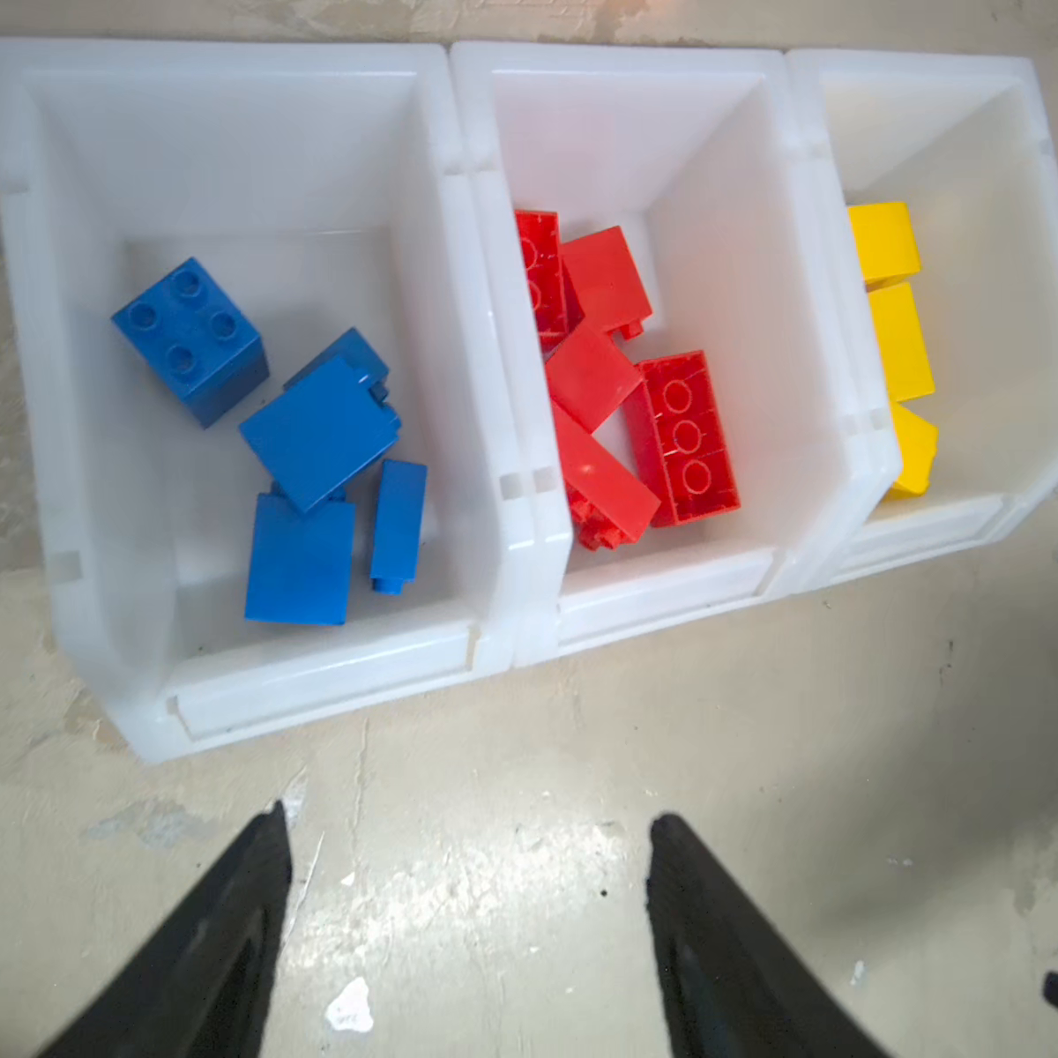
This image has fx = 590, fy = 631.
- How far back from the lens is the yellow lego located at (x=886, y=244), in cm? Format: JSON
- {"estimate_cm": 26.7}
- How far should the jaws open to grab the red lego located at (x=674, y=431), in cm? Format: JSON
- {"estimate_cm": 3.9}
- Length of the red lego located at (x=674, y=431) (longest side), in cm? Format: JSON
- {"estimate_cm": 6.5}
